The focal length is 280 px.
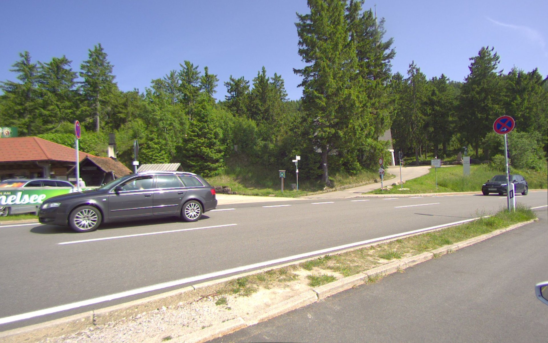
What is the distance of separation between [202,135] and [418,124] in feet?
194

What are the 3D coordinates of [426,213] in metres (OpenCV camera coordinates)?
(5.36, 1.37, 10.01)

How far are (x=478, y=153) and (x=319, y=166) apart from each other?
157ft

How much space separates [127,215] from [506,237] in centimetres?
931

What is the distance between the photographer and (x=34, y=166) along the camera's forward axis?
25.8 metres

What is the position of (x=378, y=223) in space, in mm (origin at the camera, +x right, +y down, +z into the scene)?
(2861, 1351, 7850)

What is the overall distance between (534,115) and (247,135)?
51.3 m

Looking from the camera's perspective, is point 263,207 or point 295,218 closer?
point 295,218

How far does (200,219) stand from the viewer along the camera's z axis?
830 cm

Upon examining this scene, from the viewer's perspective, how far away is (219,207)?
356 inches

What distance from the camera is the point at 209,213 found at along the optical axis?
8714mm

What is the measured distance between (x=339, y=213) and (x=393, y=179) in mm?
22993

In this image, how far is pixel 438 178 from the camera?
29661 millimetres

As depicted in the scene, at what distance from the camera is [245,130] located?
3220cm

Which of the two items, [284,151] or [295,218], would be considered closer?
[295,218]

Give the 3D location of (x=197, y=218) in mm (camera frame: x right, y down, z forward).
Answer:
(-2402, 1318, 8610)

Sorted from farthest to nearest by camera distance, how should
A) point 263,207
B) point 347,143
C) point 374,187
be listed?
point 347,143
point 374,187
point 263,207

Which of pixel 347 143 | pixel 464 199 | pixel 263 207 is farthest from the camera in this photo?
pixel 347 143

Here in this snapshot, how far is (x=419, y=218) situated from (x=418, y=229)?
2452 millimetres

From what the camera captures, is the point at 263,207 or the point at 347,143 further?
the point at 347,143

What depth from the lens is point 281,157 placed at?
30549 mm

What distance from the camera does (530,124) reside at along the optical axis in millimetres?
47748

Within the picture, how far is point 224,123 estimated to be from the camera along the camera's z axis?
33.5 m
